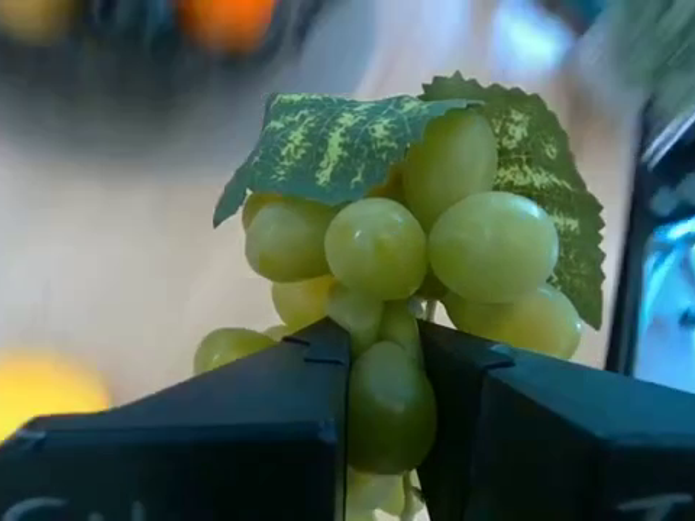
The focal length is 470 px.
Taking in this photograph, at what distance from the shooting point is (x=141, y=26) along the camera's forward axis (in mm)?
260

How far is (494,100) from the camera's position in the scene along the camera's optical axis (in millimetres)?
107

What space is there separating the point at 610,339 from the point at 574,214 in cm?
35.5

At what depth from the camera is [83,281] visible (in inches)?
10.18

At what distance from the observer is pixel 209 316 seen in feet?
0.929

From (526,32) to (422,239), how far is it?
0.496 meters

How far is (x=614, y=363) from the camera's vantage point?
0.398 metres

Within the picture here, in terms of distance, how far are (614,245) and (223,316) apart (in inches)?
14.37

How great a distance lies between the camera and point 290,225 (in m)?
0.101

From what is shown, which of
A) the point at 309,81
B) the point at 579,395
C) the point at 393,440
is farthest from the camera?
the point at 309,81

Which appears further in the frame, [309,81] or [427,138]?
[309,81]

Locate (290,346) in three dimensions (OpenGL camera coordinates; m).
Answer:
(-0.009, -0.014, -0.077)

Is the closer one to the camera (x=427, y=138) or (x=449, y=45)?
(x=427, y=138)

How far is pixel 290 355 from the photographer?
71 mm

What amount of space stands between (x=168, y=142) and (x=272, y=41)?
4.82 inches

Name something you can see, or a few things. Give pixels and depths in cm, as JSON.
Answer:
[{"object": "green grapes", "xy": [409, 252], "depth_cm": 9.1}]

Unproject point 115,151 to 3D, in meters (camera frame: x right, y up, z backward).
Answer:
(-0.144, 0.068, -0.286)

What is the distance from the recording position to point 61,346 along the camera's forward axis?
245 mm
